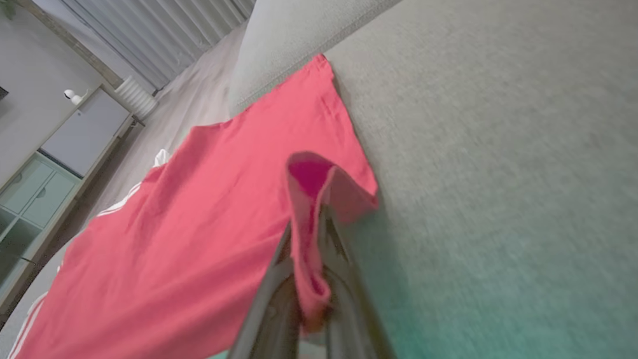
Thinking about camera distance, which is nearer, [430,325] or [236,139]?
[430,325]

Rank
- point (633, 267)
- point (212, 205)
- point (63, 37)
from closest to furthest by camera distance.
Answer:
1. point (633, 267)
2. point (212, 205)
3. point (63, 37)

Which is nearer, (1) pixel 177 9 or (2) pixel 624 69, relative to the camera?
(2) pixel 624 69

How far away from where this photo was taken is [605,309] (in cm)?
9.3

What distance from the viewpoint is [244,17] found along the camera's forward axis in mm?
3317

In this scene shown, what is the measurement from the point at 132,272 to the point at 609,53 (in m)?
0.321

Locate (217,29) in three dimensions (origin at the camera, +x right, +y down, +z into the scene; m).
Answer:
(-1.092, -1.617, 3.387)

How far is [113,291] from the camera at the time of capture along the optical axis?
234 millimetres

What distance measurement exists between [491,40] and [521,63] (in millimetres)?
34

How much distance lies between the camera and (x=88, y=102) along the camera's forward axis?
7.921ft

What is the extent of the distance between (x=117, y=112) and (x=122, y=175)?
31.78 inches

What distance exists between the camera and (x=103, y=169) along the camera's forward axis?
2.729 m

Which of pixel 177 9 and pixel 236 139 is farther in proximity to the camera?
pixel 177 9

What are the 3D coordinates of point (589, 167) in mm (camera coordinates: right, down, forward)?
(102, -4, 118)

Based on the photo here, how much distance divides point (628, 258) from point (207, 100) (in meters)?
2.252

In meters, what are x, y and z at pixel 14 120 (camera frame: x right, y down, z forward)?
(-2.212, -0.431, 2.157)

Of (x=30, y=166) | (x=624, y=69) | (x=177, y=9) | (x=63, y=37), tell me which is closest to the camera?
(x=624, y=69)

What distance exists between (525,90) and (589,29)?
47 millimetres

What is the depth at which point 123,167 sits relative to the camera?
2.324 meters

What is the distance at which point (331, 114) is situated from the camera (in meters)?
0.227

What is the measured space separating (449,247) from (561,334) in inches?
1.78

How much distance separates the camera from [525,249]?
0.114 metres

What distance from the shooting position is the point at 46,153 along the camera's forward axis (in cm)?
194.7
